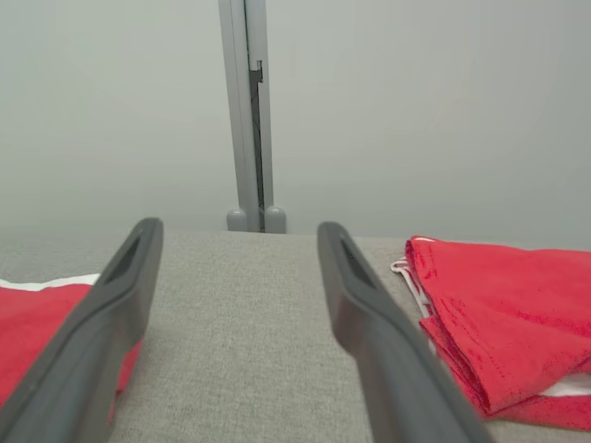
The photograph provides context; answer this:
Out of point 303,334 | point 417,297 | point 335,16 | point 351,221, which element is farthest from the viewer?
point 351,221

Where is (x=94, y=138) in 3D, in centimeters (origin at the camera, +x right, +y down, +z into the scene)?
(-36.4, -15.0, 66.8)

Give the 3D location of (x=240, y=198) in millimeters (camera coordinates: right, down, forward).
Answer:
(-101, -42, 701)

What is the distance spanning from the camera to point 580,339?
237 millimetres

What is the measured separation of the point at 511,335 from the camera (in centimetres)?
24.8

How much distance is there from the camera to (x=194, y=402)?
0.235 m

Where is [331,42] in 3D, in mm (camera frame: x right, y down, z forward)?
(49, -259, 573)

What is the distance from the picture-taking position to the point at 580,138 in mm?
609

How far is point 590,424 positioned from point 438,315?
9.3 cm

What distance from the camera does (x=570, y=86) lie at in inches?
22.72

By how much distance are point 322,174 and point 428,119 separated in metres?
0.180

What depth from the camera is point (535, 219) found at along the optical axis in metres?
0.678

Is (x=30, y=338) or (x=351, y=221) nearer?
(x=30, y=338)

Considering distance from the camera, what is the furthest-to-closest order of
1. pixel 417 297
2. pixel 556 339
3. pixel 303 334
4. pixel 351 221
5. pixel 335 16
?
pixel 351 221 > pixel 335 16 > pixel 417 297 > pixel 303 334 > pixel 556 339

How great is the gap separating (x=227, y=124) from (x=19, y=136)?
41.4cm

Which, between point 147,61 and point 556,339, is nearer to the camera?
point 556,339

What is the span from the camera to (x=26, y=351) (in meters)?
0.199

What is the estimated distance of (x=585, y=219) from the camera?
2.195 ft

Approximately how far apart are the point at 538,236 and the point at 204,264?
57.6 centimetres

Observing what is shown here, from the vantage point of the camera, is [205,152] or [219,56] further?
[205,152]

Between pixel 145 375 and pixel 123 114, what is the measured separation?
0.522 m

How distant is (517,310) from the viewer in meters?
0.278

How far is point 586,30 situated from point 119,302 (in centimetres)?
67.5
